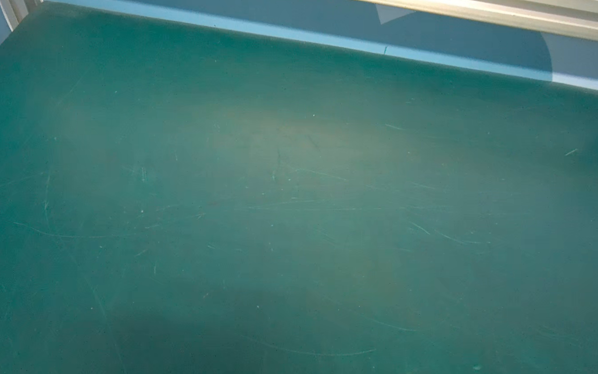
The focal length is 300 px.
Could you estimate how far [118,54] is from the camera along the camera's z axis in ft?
0.930

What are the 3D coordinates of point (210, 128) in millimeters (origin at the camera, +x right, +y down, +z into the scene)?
(-76, -46, 250)

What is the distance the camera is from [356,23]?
37.3 cm

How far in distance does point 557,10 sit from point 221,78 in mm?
319

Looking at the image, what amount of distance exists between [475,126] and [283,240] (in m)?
0.244

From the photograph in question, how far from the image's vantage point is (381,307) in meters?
0.190

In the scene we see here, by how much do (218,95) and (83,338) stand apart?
0.704ft

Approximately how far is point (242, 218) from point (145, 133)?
0.351ft

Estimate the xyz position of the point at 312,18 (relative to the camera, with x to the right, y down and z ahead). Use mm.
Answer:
(10, -174, 363)

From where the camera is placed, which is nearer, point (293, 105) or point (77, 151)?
point (77, 151)

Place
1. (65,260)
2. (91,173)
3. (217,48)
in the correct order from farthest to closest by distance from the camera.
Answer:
(217,48) → (91,173) → (65,260)

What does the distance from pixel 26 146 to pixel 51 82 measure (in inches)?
3.03

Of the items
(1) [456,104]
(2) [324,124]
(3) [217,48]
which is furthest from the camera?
(1) [456,104]

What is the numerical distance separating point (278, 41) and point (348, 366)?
12.75 inches

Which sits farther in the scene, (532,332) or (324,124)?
(324,124)

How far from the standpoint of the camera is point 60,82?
0.792ft

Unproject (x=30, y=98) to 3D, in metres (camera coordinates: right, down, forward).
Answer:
(-0.225, -0.071, 0.222)

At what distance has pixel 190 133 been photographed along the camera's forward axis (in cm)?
24.0

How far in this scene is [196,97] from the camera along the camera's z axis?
0.271 m

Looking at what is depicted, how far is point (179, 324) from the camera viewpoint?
5.92 inches

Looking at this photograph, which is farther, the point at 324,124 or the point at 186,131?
the point at 324,124

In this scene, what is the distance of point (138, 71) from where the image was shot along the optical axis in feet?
0.901

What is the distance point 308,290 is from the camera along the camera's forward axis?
183 millimetres
